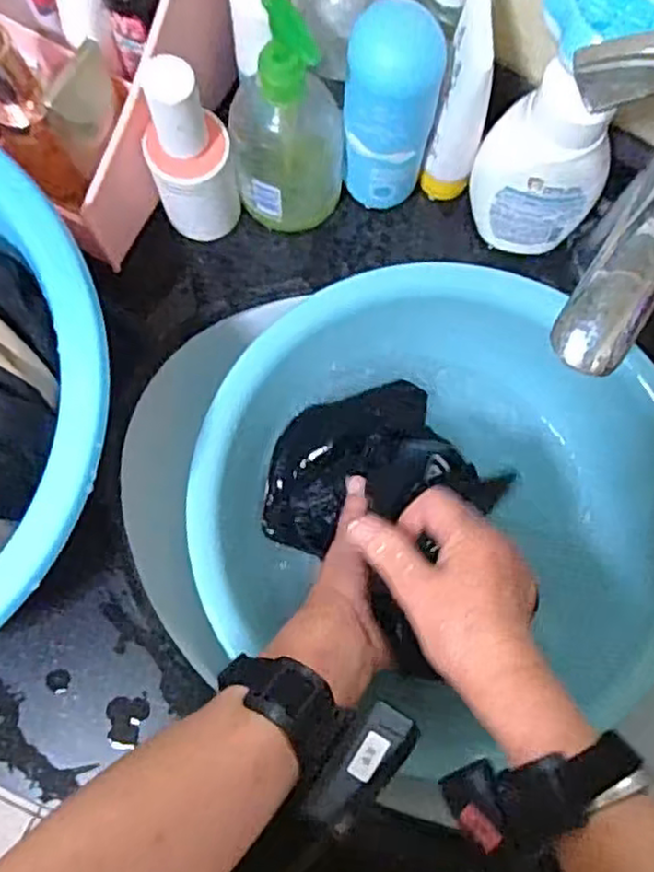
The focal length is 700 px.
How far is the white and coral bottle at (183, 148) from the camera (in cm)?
42.3
